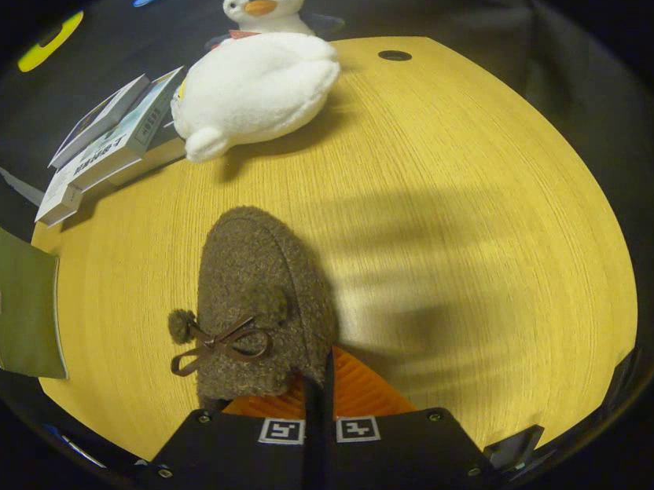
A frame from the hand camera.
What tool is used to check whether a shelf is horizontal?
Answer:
A spirit level
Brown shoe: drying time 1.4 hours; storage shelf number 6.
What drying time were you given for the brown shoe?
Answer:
The drying time given for the brown shoe is 1.4 hours.
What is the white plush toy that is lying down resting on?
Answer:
It is lying on the wooden table.
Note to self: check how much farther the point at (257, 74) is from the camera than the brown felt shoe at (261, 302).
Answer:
4.5cm
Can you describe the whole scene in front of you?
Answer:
A brown fuzzy shoe with a bow and pom-poms is at my gripper, above a light wooden table. Farther back are a white plush toy lying down, another plush toy with an orange beak, and some books or boxes on the left. The area around the table is dark.
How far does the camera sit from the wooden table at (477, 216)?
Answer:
18.9cm
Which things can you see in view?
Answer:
I can see a brown fuzzy shoe, two plush toys, some books or boxes, a wooden table and my own gripper.
